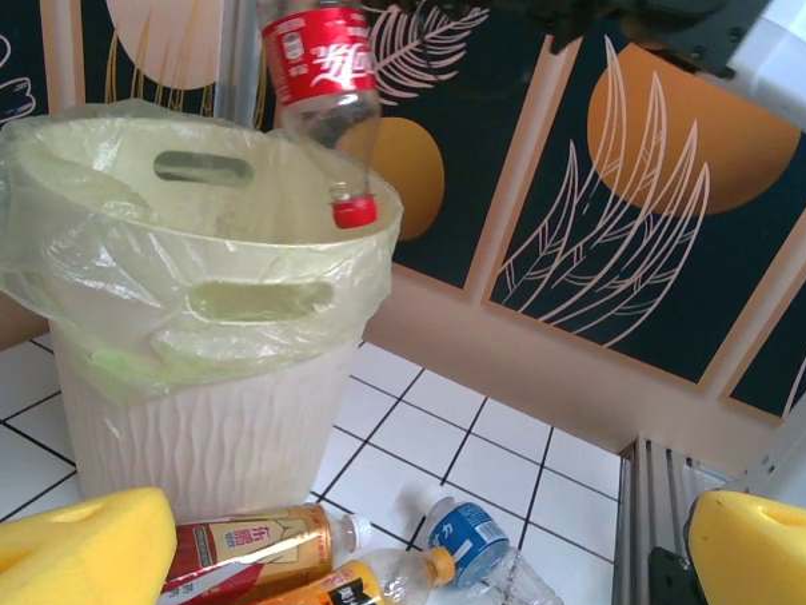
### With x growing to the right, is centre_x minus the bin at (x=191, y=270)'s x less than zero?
No.

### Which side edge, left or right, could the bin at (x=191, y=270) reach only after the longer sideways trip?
Right.

